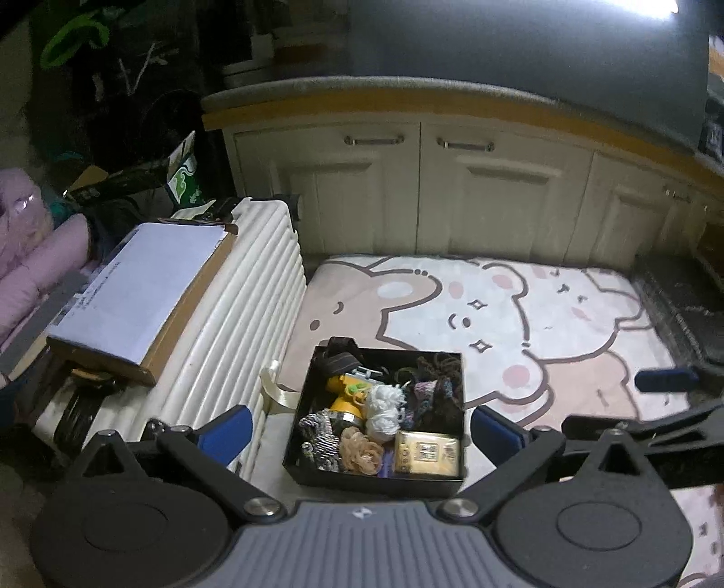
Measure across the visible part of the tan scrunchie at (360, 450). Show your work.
Actual size ≈ 5.3 cm
Edges: (338, 448), (383, 454)
Apparent size = √((383 - 338)² + (454 - 448)²) = 45 px
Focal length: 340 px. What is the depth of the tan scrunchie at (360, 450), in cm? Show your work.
Distance from the camera = focal length × actual size / apparent size = 340 × 5.3 / 45 = 40.0 cm
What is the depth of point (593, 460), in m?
0.07
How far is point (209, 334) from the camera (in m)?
0.33
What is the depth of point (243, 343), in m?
0.40
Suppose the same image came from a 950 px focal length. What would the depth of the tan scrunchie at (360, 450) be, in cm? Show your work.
Distance from the camera = focal length × actual size / apparent size = 950 × 5.3 / 45 = 111.9 cm
